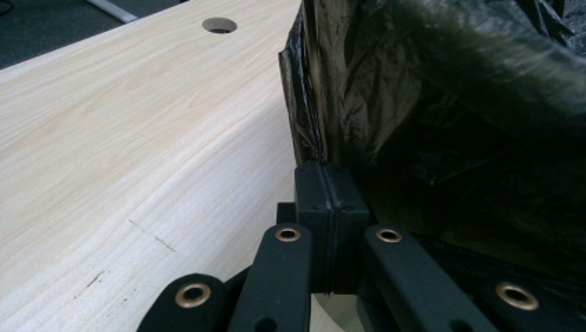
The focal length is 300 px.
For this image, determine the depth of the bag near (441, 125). Depth: 81 millimeters.
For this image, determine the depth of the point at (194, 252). Depth: 218 millimeters.
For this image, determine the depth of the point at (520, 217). Depth: 76 millimeters.
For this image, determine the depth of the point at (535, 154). Depth: 69 millimeters.
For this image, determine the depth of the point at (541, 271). Depth: 75 millimeters.
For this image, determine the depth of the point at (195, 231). Depth: 229 millimeters.
